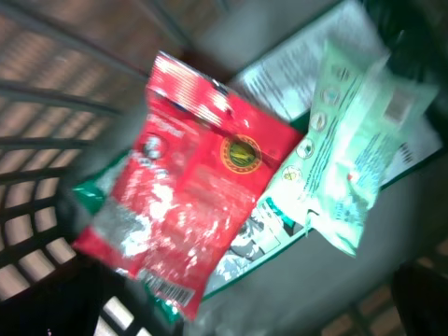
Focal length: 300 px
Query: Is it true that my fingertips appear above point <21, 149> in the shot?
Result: No.
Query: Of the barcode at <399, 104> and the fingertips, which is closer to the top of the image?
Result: The barcode at <399, 104> is closer to the top edge than the fingertips.
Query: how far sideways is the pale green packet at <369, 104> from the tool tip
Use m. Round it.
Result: Close to 0.08 m right.
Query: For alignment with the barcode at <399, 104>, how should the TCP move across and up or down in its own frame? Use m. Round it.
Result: The gripper should go 0.10 m right and 0.02 m up.
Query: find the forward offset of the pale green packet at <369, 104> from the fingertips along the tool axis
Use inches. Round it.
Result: 5 in forward.
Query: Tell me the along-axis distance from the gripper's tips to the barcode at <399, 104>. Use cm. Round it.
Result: About 13 cm.
